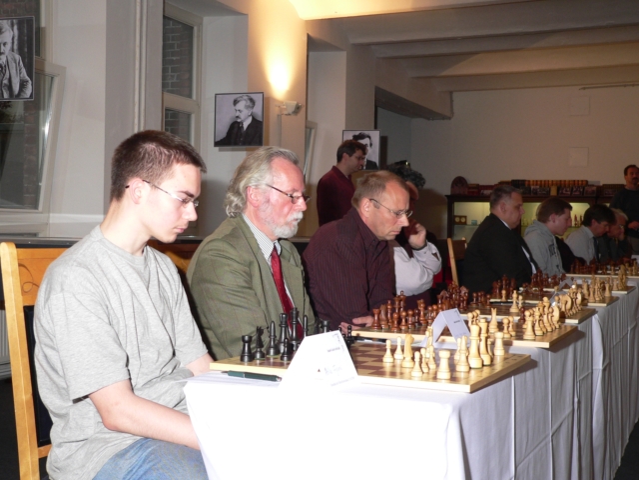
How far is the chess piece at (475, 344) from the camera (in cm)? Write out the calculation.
Edges: (473, 324), (476, 368)
Real span ≈ 8.9 cm
Apparent span = √((476 - 473)² + (368 - 324)²) = 44 px
Focal length ≈ 1000 px
Depth = focal length · real span / apparent span = 1000 · 8.9 / 44 = 202.3 cm
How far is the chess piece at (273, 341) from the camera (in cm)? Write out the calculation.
Edges: (271, 321), (276, 356)
Real span ≈ 7.5 cm
Apparent span = √((276 - 271)² + (356 - 321)²) = 35 px
Depth = focal length · real span / apparent span = 1000 · 7.5 / 35 = 214.3 cm
